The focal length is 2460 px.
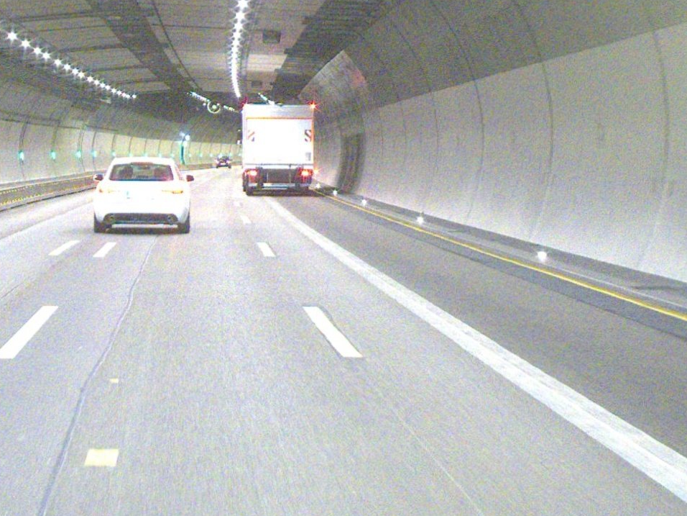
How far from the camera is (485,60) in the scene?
5088cm

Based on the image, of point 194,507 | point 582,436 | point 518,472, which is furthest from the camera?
point 582,436

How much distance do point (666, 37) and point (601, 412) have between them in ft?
55.9

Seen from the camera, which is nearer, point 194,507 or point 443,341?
point 194,507

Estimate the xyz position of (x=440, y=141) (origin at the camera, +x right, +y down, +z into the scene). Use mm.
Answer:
(2600, -3111, 66270)

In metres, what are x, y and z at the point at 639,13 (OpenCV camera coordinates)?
(3.86, -3.17, 32.32)

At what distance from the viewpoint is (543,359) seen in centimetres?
1845

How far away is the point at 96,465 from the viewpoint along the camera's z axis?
1194 centimetres

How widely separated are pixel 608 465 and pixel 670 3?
18.5m

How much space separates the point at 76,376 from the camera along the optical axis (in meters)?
16.7

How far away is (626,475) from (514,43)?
34087 millimetres

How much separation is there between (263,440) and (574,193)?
88.3 feet

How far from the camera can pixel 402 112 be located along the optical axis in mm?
79487

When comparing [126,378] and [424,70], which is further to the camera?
[424,70]

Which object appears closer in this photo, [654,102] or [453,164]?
[654,102]

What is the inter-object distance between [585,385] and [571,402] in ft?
3.59

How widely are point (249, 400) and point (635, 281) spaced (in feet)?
45.5

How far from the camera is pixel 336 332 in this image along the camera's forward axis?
67.9ft

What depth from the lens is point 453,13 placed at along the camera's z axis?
51729 mm

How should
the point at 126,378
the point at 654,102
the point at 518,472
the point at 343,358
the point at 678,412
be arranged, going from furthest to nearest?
the point at 654,102, the point at 343,358, the point at 126,378, the point at 678,412, the point at 518,472

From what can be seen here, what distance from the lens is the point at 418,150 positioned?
72.2 m

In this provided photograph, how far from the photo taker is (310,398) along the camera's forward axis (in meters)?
15.5

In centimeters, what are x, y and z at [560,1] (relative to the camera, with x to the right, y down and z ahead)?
(335, -395, 3832)
